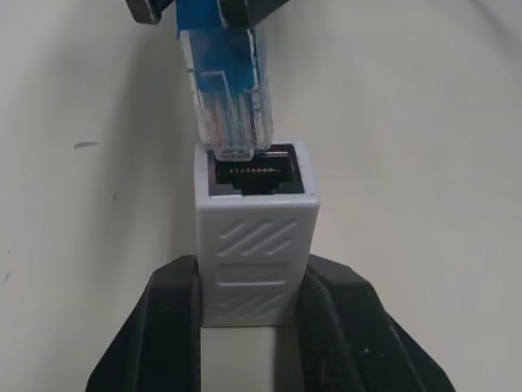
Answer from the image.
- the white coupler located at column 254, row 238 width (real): 0.019 m.
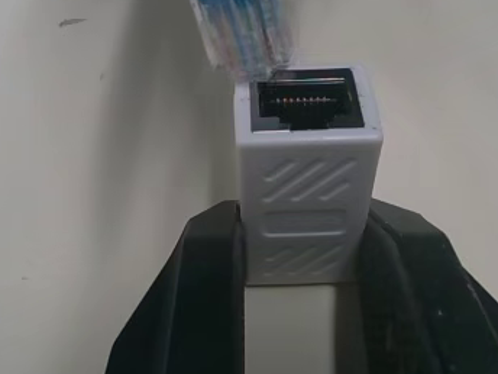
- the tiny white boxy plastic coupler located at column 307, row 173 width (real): 0.019 m.
